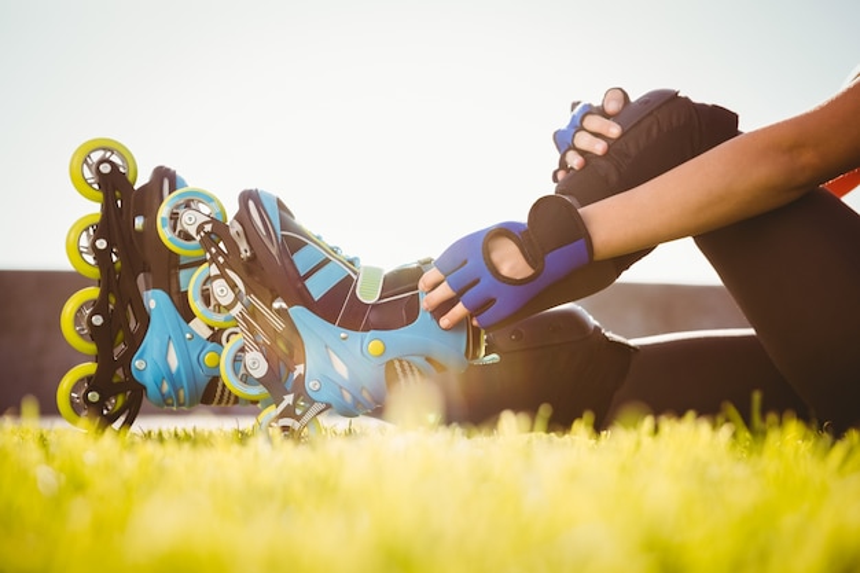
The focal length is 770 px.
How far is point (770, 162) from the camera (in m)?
0.762
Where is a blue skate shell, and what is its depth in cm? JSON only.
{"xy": [368, 357], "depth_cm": 85.2}
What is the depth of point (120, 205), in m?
1.024
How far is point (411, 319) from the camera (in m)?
0.859
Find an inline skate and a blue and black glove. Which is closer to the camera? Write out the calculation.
Inline skate: at (307, 313), depth: about 86.9 cm
Blue and black glove: at (536, 245), depth: about 78.6 cm
Comparison: 78.6 < 86.9
Answer: blue and black glove
